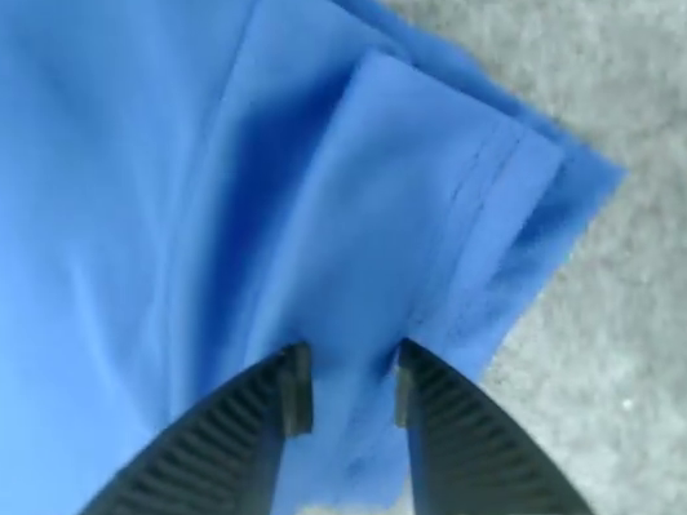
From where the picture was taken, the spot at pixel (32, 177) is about 134 millimeters away.
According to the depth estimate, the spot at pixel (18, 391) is 147 millimeters from the camera.
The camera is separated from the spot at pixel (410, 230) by 131 millimeters.
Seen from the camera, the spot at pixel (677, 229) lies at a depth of 137 millimeters.
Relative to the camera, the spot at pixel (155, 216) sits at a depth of 135 millimeters.
